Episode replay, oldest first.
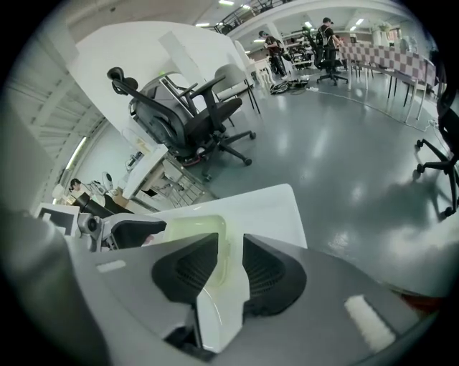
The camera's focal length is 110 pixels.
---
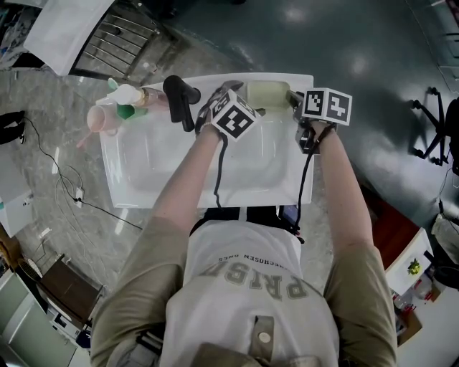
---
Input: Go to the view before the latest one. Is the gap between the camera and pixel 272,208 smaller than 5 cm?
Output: No.
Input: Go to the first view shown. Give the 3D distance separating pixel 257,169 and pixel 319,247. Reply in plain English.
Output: Measured in 3D, the distance from pixel 257,169 to pixel 319,247 is 61.8 cm.
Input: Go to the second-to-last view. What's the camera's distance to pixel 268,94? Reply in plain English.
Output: Looking through the camera, pixel 268,94 is about 182.3 cm away.
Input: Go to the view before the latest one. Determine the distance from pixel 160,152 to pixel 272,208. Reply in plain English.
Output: The 3D distance between pixel 160,152 and pixel 272,208 comes to 80.2 cm.
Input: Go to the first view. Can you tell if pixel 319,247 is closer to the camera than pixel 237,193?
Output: Yes.
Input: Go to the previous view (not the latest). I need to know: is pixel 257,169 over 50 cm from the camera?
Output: Yes.
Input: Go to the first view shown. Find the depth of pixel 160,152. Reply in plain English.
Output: The estimated depth of pixel 160,152 from the camera is 66.8 cm.
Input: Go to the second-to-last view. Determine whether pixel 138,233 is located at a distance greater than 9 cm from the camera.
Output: Yes.
